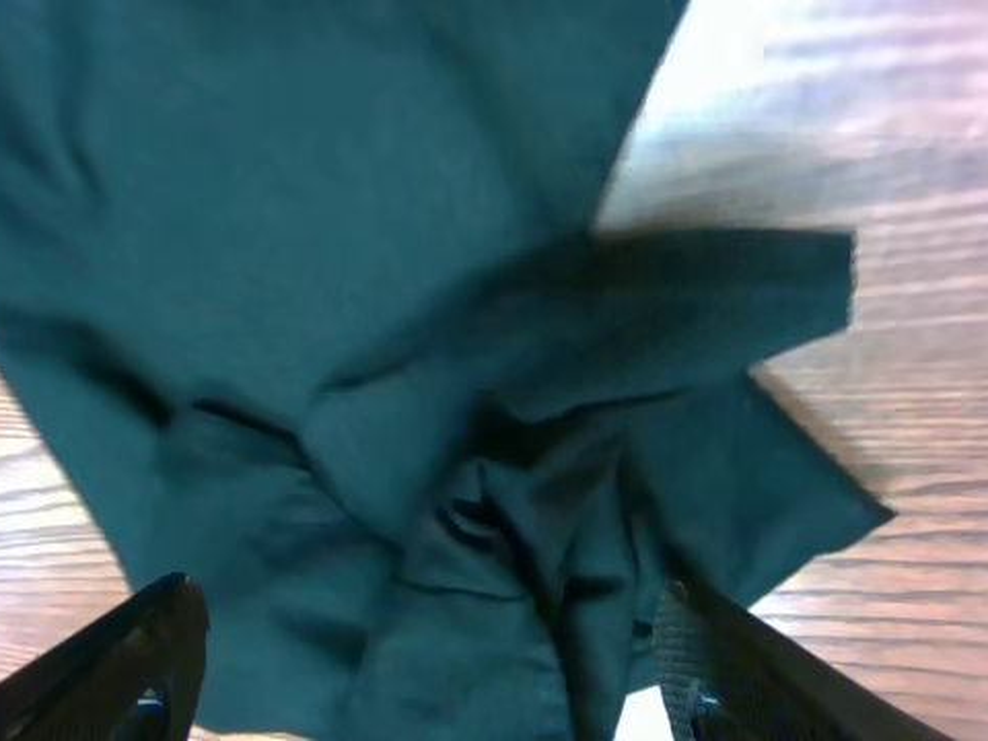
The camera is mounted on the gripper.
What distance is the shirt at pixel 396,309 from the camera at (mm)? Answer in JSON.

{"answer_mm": 219}

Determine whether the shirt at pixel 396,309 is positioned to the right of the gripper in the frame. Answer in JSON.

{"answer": false}

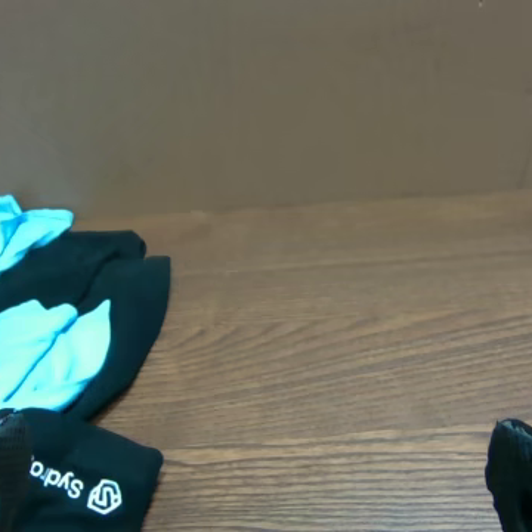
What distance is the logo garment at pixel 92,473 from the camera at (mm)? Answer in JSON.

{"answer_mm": 262}

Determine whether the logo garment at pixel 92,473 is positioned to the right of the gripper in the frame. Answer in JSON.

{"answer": false}

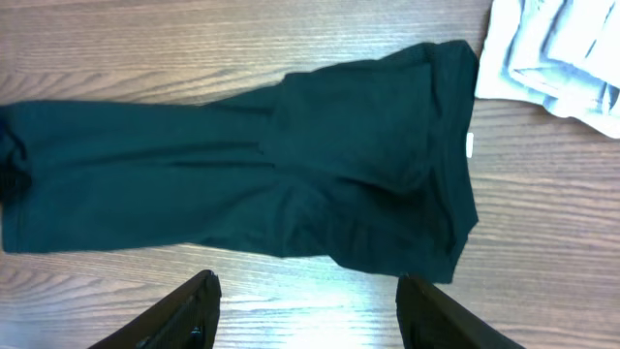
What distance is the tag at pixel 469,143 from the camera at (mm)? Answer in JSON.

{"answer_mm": 340}

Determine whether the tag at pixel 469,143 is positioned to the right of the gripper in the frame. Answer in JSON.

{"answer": true}

